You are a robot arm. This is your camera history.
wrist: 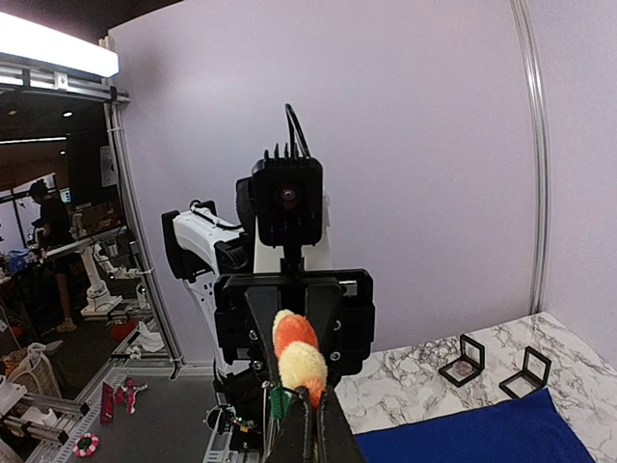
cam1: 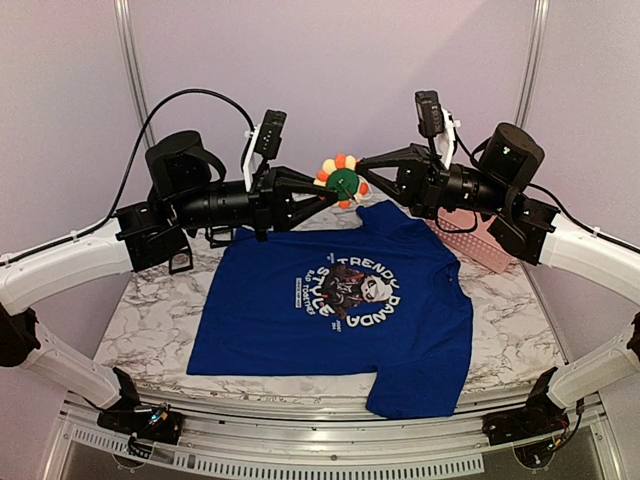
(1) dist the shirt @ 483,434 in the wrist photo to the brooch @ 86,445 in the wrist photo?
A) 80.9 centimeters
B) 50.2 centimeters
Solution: A
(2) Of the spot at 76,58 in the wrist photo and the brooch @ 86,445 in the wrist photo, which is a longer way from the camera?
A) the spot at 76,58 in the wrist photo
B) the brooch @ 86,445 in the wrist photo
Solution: B
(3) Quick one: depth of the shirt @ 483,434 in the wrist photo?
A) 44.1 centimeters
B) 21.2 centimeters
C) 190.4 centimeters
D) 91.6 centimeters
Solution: A
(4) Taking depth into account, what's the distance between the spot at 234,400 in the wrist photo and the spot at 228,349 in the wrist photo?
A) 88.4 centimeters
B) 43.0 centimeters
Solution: B
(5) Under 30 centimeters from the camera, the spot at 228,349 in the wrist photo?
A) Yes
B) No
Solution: A
